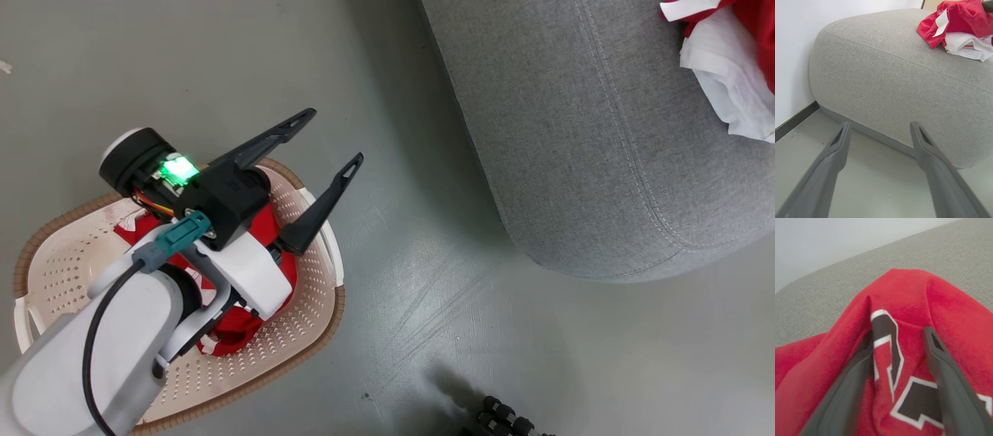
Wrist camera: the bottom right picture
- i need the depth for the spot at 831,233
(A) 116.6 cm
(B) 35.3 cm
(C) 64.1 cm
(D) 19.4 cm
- B
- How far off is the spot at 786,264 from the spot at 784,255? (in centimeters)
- 2.1 cm
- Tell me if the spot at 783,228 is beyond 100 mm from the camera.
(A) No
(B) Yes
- B
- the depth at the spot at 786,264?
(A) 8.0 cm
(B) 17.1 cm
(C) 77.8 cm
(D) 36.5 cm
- D
